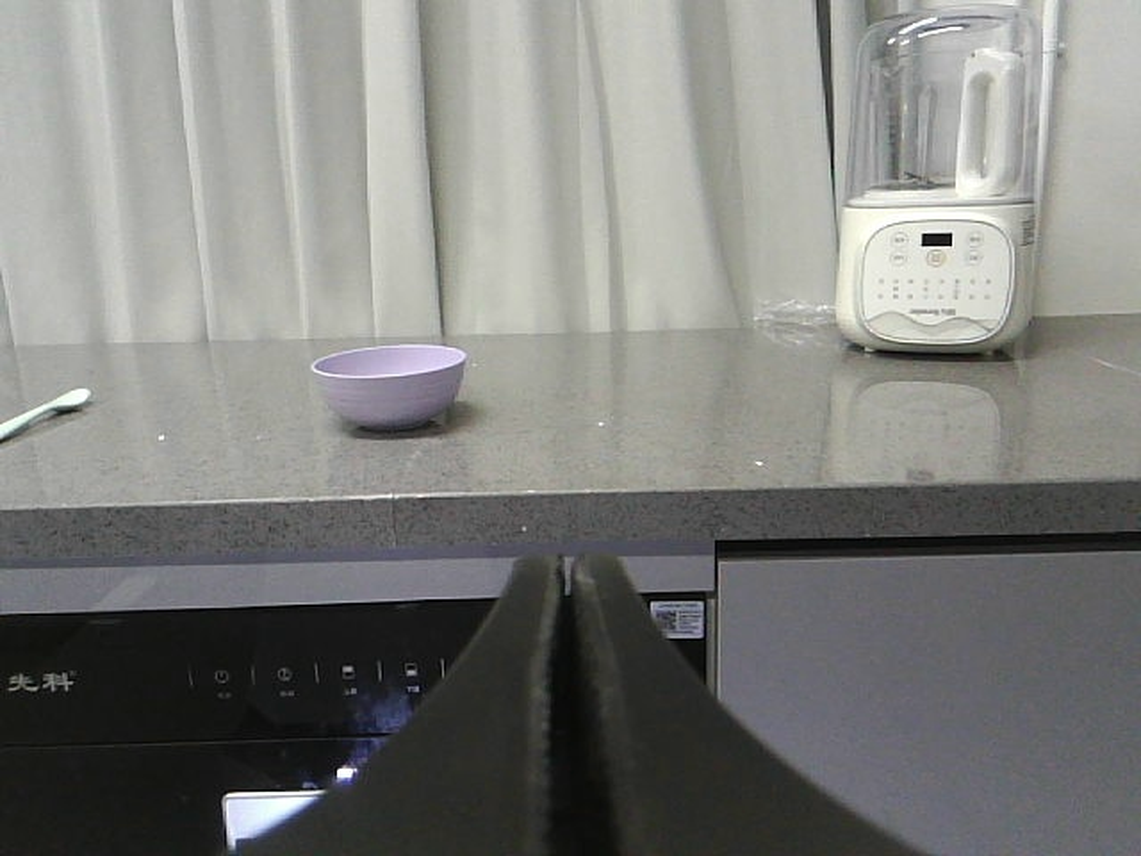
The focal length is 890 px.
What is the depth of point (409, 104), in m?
1.149
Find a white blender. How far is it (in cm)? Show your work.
Location: (936, 188)
Opposite edges: (846, 167), (1041, 185)
Span in pixels = sqrt((1041 - 846)^2 + (185 - 167)^2) = 196 px
True span ≈ 23.5 cm
Depth = focal length * true span / span in pixels = 890 * 23.5 / 196 = 106.7 cm
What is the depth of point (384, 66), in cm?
114.5
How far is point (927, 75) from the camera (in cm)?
100.2
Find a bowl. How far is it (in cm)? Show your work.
Location: (389, 386)
Opposite edges: (320, 387), (459, 387)
Span in pixels = 459 - 320 = 139 px
True span ≈ 11.5 cm
Depth = focal length * true span / span in pixels = 890 * 11.5 / 139 = 73.6 cm
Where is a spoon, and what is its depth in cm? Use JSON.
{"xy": [45, 411], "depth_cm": 84.2}
